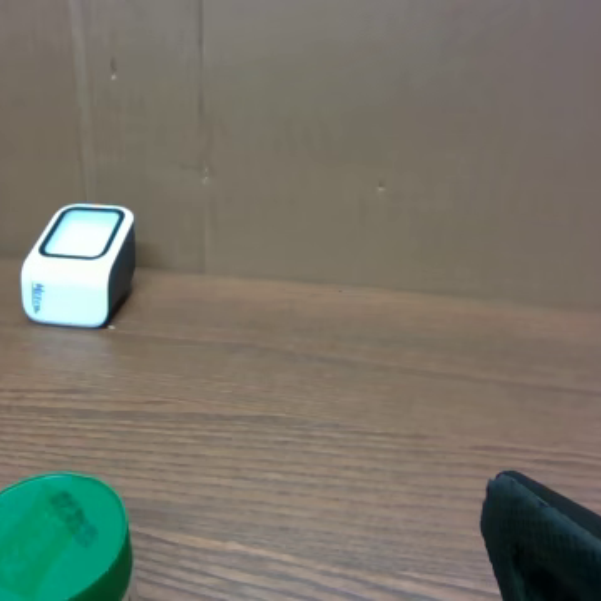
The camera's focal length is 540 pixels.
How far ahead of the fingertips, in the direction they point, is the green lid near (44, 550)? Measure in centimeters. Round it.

7

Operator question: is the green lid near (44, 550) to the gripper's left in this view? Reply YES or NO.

YES

